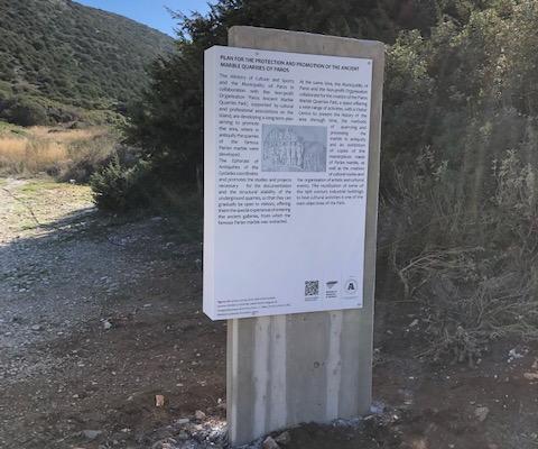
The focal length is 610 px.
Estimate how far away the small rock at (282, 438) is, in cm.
320.3
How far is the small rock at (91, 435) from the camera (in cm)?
345.8
